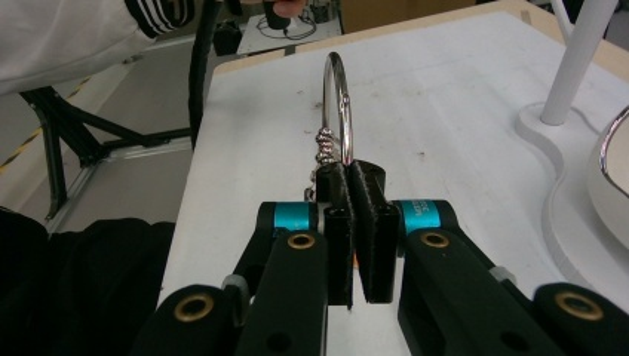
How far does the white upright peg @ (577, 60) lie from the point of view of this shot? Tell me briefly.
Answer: The white upright peg @ (577, 60) lies at roughly 26.6 centimetres from the camera.
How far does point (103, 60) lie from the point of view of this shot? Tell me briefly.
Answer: Point (103, 60) lies at roughly 34.8 centimetres from the camera.
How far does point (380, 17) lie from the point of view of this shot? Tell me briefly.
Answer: Point (380, 17) lies at roughly 175.3 centimetres from the camera.
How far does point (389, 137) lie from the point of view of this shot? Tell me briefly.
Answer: Point (389, 137) lies at roughly 36.2 centimetres from the camera.
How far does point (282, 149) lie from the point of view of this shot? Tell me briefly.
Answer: Point (282, 149) lies at roughly 38.3 centimetres from the camera.
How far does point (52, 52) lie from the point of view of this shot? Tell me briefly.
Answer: Point (52, 52) lies at roughly 32.3 centimetres from the camera.
